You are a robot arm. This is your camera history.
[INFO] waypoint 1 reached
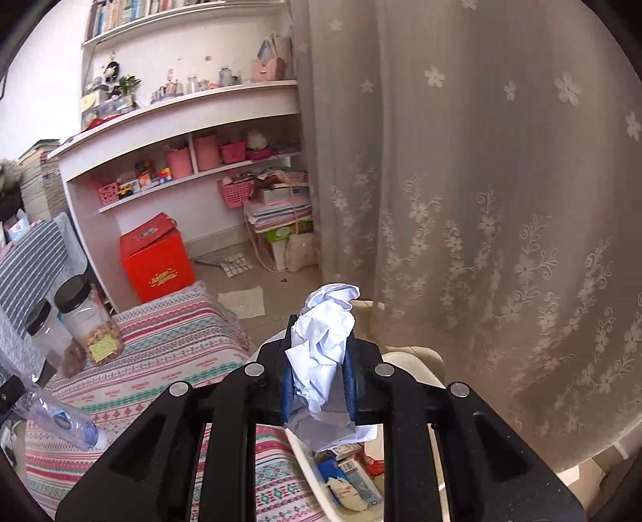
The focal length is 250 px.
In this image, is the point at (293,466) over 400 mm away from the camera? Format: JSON {"result": false}
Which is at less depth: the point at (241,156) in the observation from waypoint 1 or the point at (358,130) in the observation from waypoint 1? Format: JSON {"result": "point at (358,130) in the observation from waypoint 1"}
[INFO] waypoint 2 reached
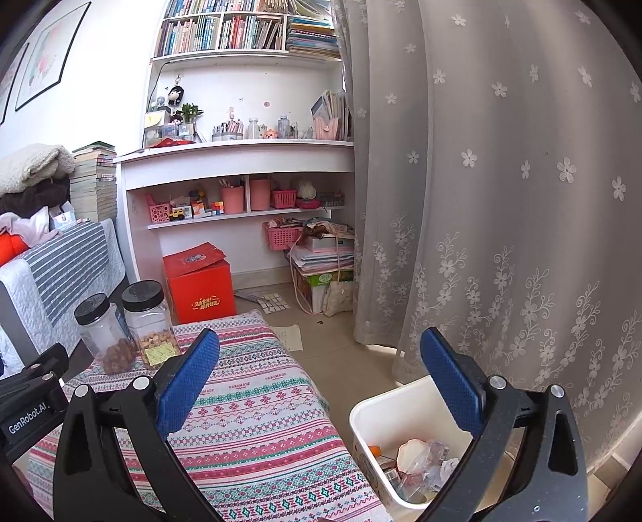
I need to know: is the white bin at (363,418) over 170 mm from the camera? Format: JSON {"result": true}
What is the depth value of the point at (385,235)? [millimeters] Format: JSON {"result_mm": 740}
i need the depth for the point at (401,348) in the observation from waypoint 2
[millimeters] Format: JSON {"result_mm": 700}
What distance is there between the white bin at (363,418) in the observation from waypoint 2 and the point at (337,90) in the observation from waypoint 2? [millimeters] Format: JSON {"result_mm": 1404}
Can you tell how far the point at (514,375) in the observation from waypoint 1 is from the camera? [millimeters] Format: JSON {"result_mm": 301}
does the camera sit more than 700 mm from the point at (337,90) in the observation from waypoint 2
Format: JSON {"result": true}
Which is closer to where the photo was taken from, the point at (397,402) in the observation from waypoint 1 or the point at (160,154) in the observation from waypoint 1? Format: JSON {"result": "point at (397,402) in the observation from waypoint 1"}
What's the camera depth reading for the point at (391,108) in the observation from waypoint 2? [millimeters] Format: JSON {"result_mm": 607}
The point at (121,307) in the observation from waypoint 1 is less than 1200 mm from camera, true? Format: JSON {"result": true}
